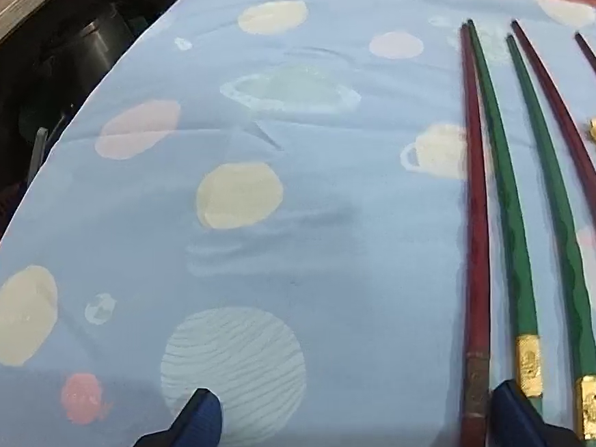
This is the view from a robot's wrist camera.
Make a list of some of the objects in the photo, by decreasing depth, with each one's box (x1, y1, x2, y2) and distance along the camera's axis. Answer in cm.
- metal pot: [50, 4, 135, 104]; 41.1 cm
- green chopstick: [468, 21, 543, 411]; 12.0 cm

